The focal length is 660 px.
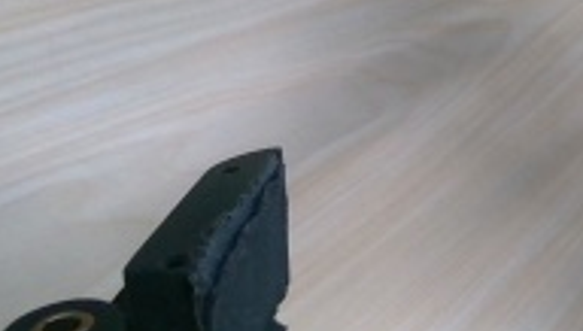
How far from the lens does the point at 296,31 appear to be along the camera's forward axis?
294 mm

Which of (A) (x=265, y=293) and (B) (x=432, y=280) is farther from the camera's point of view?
(B) (x=432, y=280)

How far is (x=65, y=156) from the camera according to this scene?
230mm

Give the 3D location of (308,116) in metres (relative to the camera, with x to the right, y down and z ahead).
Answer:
(0.008, -0.020, 0.276)

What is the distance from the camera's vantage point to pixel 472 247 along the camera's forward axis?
0.927ft

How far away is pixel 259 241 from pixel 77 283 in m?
0.142

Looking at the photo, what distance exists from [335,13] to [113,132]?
12.1 centimetres

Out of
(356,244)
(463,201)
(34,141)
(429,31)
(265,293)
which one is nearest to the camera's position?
(265,293)

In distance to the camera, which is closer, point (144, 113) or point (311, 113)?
point (144, 113)

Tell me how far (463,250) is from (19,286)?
167 mm

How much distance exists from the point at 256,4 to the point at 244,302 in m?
0.226

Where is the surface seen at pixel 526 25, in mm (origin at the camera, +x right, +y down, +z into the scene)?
(139, -83, 373)

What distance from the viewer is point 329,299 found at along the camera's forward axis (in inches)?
9.61

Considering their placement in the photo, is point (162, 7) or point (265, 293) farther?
point (162, 7)

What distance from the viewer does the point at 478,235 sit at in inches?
11.31

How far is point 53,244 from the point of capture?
0.217m

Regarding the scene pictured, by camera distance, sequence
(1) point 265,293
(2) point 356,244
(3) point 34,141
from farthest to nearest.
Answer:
1. (2) point 356,244
2. (3) point 34,141
3. (1) point 265,293

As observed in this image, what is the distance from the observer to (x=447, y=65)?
326 mm

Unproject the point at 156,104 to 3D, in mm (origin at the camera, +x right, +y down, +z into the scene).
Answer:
(-47, -22, 250)

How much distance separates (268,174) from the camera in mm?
92

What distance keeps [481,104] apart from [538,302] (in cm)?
10.3

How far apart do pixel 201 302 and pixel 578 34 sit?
38.7 cm

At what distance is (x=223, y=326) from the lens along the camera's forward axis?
7.6cm
